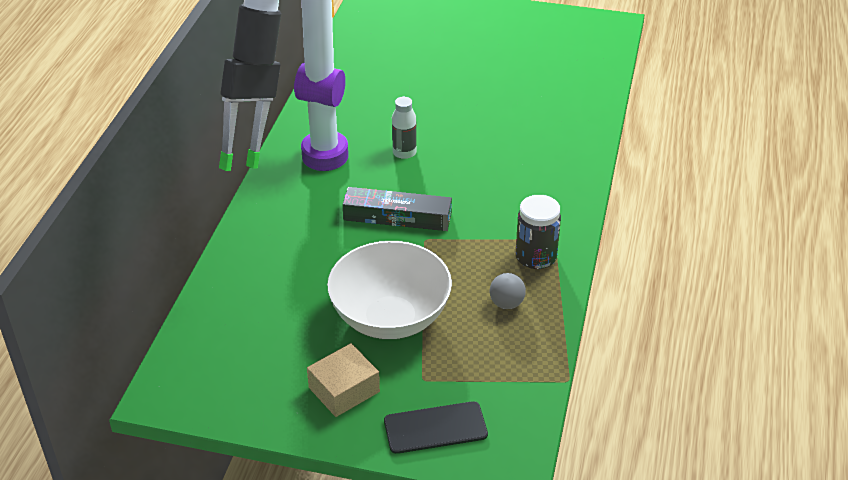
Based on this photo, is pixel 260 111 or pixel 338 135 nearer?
pixel 260 111

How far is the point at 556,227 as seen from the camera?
1912 millimetres

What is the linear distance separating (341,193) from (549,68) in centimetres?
55.3

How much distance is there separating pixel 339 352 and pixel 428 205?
1.205 ft

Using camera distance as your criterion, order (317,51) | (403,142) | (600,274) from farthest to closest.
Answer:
1. (600,274)
2. (403,142)
3. (317,51)

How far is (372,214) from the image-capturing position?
6.680 ft

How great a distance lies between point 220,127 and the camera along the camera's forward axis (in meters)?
2.279

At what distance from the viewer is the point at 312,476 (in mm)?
2640

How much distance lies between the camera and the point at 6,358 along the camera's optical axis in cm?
290.0

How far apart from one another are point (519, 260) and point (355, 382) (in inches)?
15.37

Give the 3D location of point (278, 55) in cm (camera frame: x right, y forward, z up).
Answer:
(-30.9, 254.8, 39.2)

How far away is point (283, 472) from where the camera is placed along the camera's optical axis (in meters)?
2.648

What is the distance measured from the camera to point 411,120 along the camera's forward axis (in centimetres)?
213.3

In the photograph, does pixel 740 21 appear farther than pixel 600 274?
Yes

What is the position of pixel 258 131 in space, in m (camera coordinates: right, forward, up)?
(-0.250, 1.811, 0.164)

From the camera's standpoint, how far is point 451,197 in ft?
6.706

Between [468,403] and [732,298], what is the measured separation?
58.59 inches
